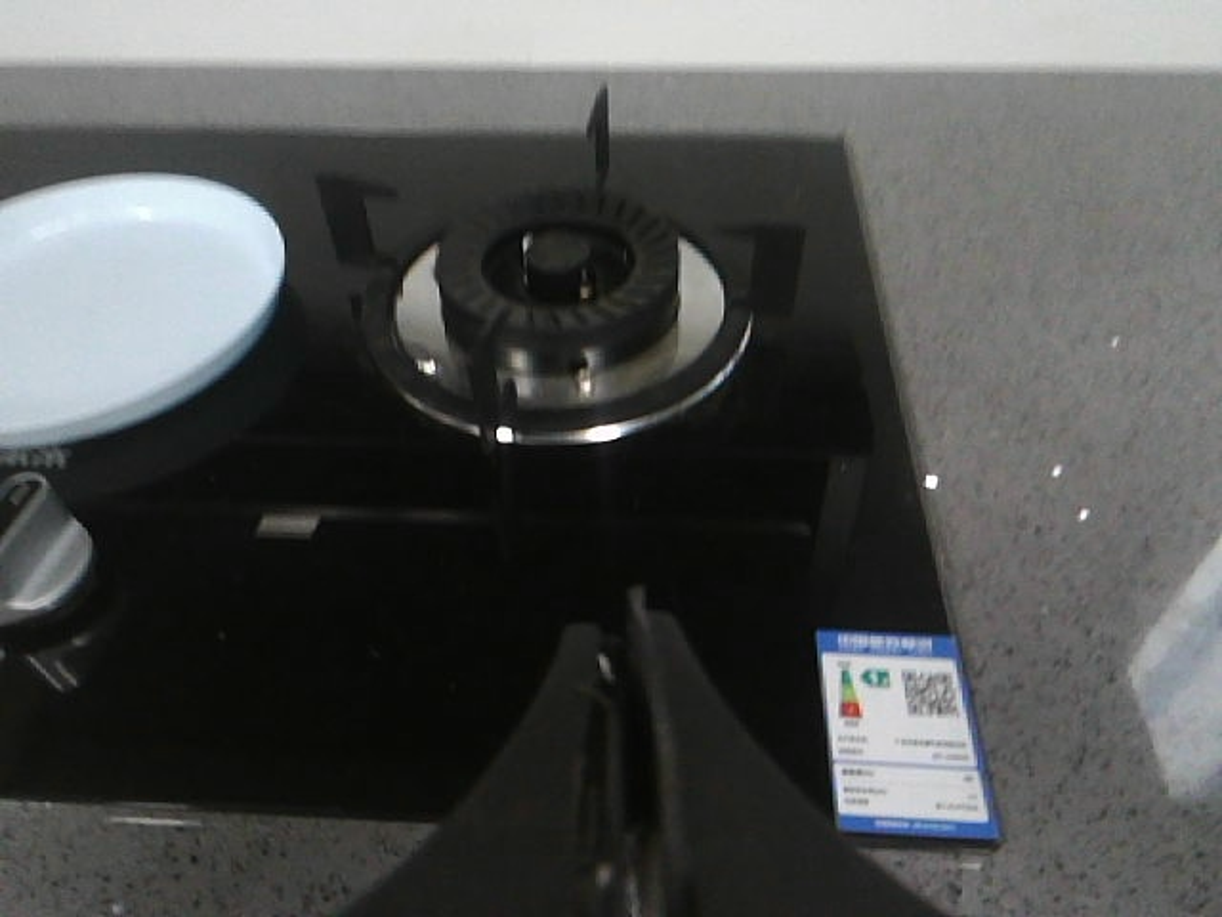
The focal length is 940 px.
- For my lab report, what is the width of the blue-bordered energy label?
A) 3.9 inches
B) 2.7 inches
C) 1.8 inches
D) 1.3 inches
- C)
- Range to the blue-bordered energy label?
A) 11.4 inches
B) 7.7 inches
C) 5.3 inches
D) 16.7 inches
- A)
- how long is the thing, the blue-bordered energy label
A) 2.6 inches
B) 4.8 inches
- A)
